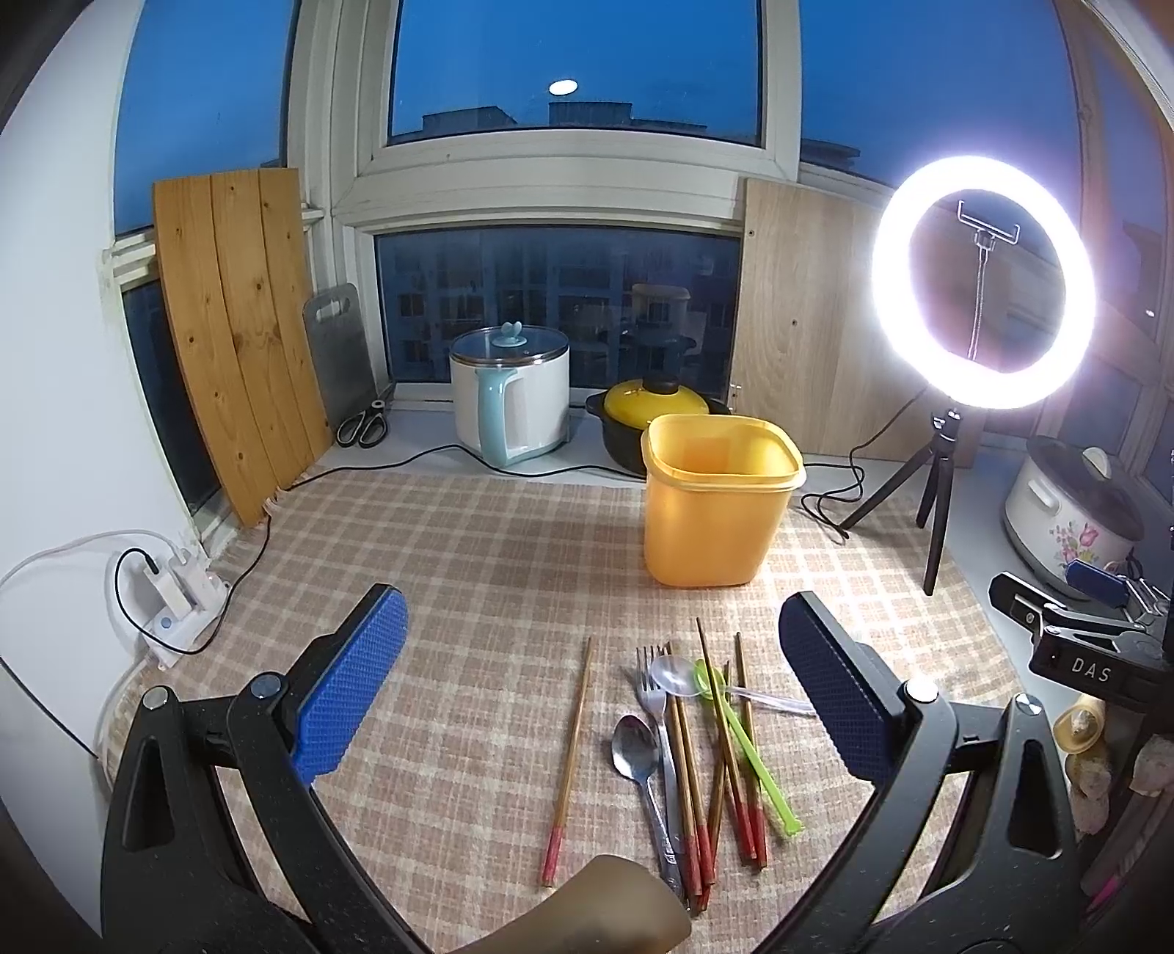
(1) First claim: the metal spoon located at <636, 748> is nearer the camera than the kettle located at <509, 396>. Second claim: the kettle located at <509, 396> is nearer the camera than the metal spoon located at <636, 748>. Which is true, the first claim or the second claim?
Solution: the first claim
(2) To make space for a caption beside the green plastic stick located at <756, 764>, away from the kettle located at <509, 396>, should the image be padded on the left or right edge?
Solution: right
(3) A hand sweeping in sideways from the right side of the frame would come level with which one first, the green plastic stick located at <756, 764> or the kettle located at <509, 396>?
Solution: the green plastic stick
